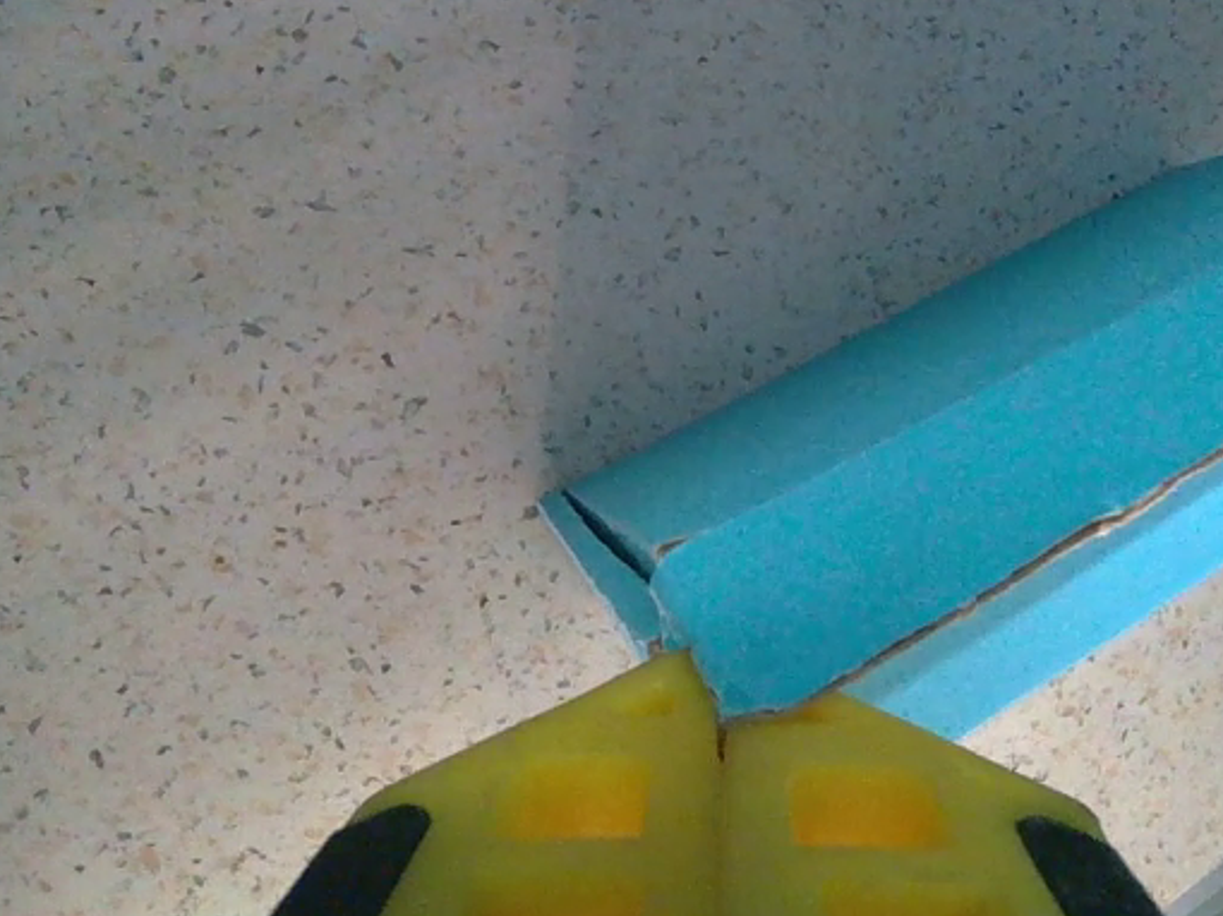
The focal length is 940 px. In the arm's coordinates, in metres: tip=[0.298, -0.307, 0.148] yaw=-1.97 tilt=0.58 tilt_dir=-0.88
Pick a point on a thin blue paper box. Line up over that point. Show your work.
Thin blue paper box: at (972, 492)
Where the gripper would land: (560, 533)
Error right in the image ≈ 0.030 m
Error up in the image ≈ 0.020 m
Image right, in the arm's axes = (cos(yaw), sin(yaw)) = (cos(-1.97), sin(-1.97)) = (-0.389, -0.921)
Image up, in the arm's axes = (-sin(yaw), cos(yaw)) = (0.921, -0.389)
Move = error right × image right + error up × image up = 0.030 × (-0.389, -0.921) + 0.020 × (0.921, -0.389) = (0.007, -0.035) m
Target = tip + move = (0.298, -0.307) + (0.007, -0.035) = (0.305, -0.342) m
Length of the move = √(0.007² + (-0.035)²) = 0.036 m
Lined up before the move (within 0.02 m)? 0.036 ≥ 0.02, so no
